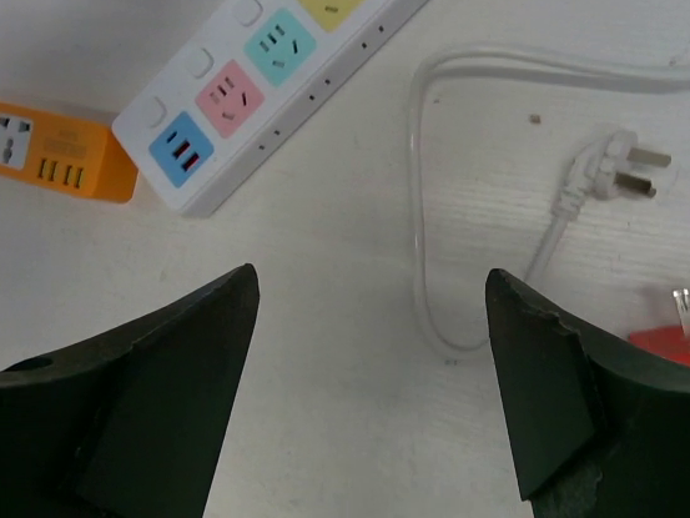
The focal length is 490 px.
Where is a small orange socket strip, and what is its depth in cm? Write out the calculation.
Location: (68, 155)
Edge pixels: (53, 189), (69, 116)
Span in the image = √((69 - 53)² + (189 - 116)²) = 75 px
True span ≈ 4.8 cm
Distance from the camera = focal length · true span / span in the image = 490 · 4.8 / 75 = 31.4 cm
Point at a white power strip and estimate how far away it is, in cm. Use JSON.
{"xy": [303, 24], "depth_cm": 27.1}
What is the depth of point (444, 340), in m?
0.273
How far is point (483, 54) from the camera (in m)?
0.274
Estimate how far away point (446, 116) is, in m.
0.278
